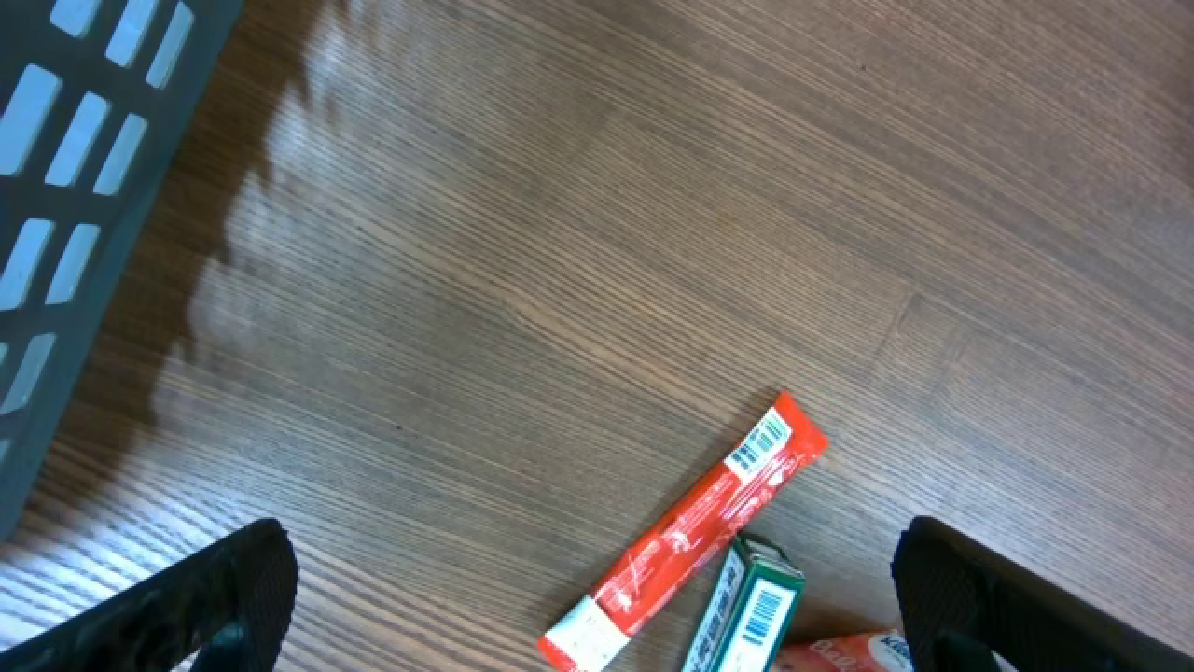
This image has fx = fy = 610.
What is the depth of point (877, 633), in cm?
28.3
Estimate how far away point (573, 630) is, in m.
0.260
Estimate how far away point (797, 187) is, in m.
0.270
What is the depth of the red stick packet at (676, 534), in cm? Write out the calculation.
Physical size ≈ 2.7 cm
Edges: (661, 519), (704, 563)
Size in pixels = sqrt((704 - 661)^2 + (563 - 519)^2) = 62 px
Distance = focal length * physical size / size in pixels = 610 * 2.7 / 62 = 26.6 cm
